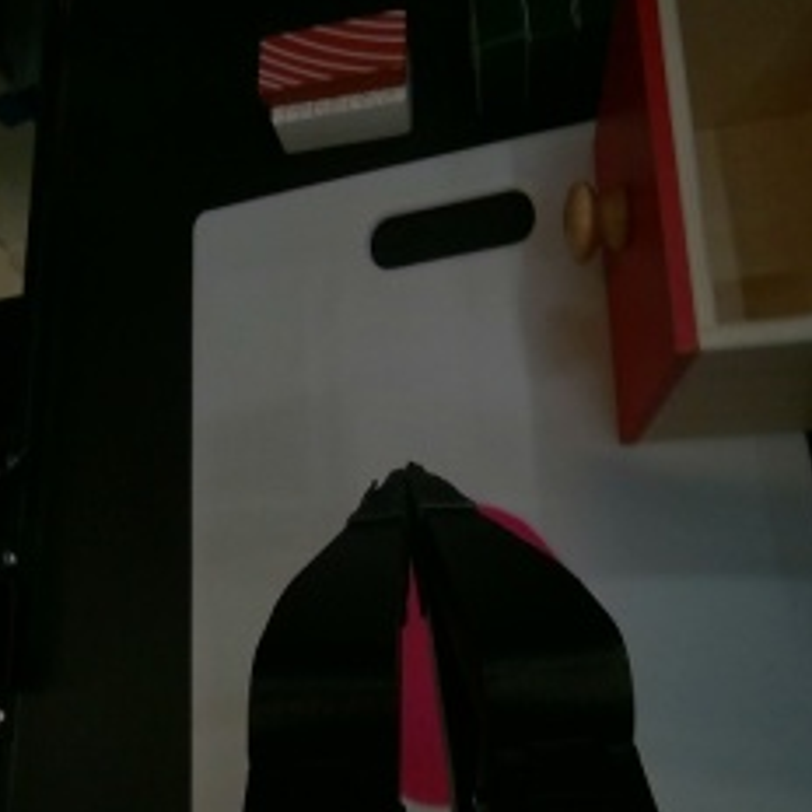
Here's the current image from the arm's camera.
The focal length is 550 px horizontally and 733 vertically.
- Please report the distance between the lens and the dough. In centimetres, please. Digits only.
= 21.8
- Please report the distance between the lens and the red-and-white toy. In centimetres, please. Digits only.
= 25.5
- Please report the distance between the lens and the white cutting board. In centimetres, please. Digits only.
= 25.9
- What's the physical length of the red-and-white toy, in centimetres? Digits only.
= 7.1
- What's the distance between the dough seen at column 425, row 729 and the red-and-white toy seen at column 334, row 50, in centimetres? Digits only.
= 22.9
